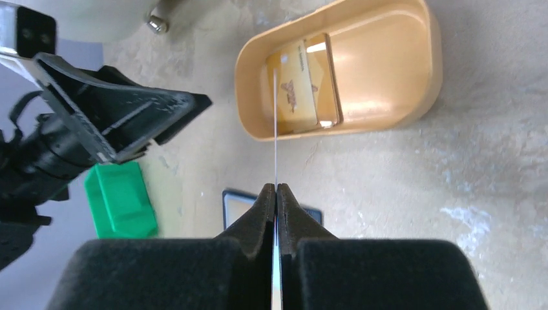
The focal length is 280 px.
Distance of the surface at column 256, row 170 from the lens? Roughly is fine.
14 in.

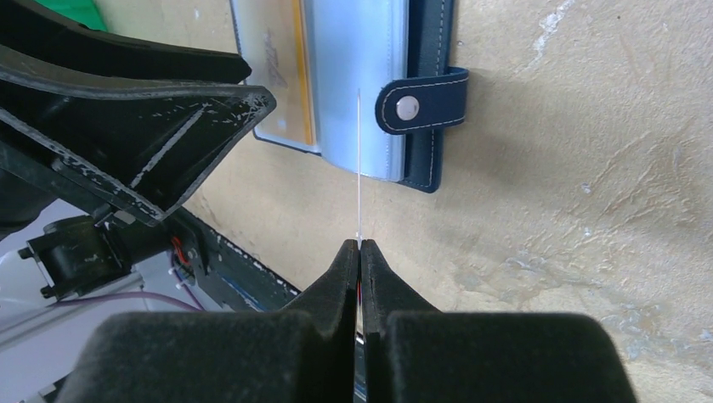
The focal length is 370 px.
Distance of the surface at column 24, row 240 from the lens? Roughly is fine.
17 in.

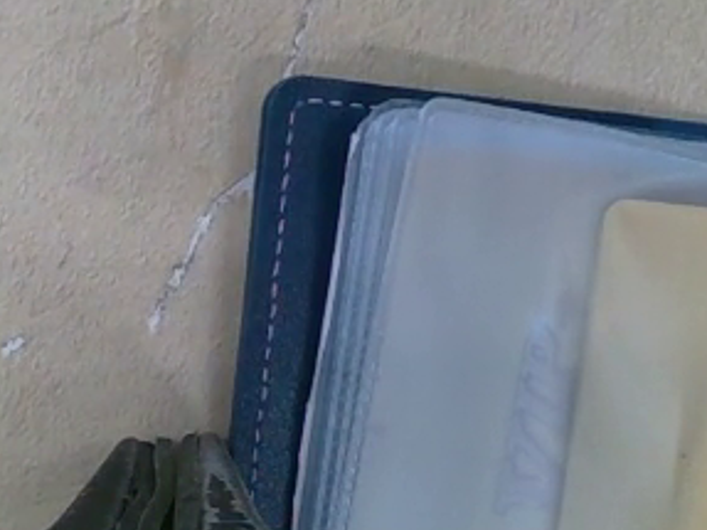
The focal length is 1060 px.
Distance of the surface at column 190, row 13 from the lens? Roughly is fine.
6 in.

